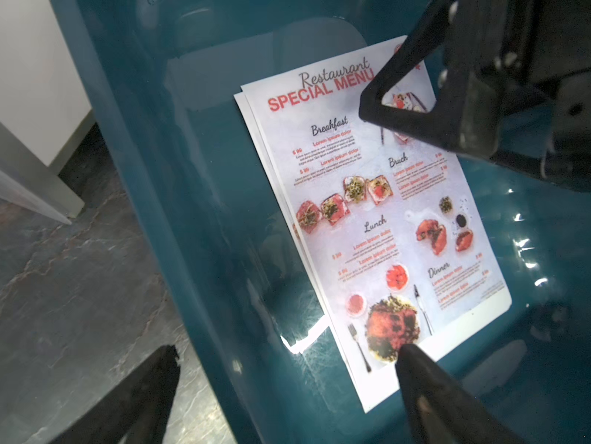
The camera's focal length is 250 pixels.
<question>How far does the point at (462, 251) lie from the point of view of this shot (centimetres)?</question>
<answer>roughly 19.7 centimetres</answer>
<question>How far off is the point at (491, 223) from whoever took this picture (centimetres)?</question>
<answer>roughly 20.6 centimetres</answer>
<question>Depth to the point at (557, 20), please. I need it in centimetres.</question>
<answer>roughly 7.4 centimetres</answer>
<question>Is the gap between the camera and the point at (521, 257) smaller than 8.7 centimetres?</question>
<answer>nope</answer>
